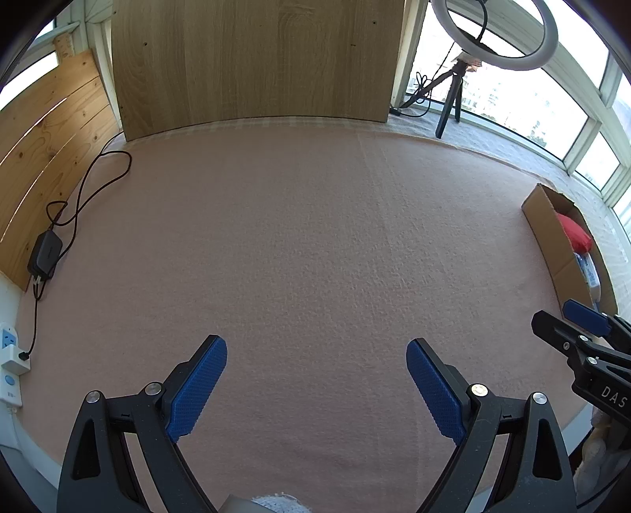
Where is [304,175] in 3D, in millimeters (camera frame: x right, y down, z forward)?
(-16, -116, 288)

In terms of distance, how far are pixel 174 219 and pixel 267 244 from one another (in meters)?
0.12

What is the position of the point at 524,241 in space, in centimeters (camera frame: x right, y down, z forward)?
(32.1, -4.3, 27.0)

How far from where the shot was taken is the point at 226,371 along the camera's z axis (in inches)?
6.68

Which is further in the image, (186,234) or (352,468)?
(186,234)

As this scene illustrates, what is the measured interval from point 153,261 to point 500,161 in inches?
25.55

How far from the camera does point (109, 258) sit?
0.21 meters

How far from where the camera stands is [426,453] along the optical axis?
14.1cm

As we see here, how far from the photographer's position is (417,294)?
8.48 inches

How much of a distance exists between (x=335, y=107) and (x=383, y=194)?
225mm

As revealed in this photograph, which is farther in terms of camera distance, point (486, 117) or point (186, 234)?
point (486, 117)

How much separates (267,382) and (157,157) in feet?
1.24

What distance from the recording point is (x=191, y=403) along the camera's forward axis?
0.07 m

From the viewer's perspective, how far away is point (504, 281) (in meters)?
0.23

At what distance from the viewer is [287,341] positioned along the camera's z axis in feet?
0.61

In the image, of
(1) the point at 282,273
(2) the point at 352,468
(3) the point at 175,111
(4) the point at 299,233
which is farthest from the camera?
(3) the point at 175,111

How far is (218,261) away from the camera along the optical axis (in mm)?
219

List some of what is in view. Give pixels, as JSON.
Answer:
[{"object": "box", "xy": [552, 245]}, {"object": "wooden panel", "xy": [252, 59]}, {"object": "black power adapter", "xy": [44, 255]}, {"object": "white socket strip", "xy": [10, 351]}]
